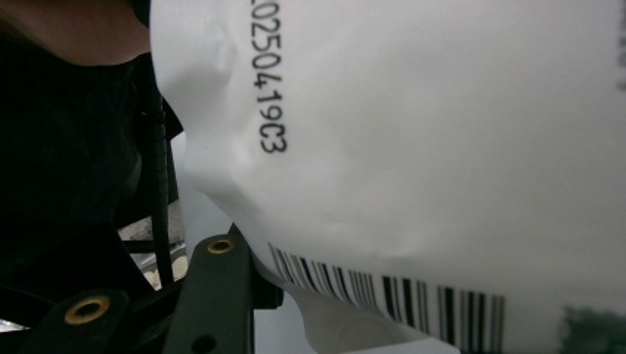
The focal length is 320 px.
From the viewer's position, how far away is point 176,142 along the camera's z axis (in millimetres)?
358

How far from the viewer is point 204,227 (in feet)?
0.840

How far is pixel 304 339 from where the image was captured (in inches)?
6.45
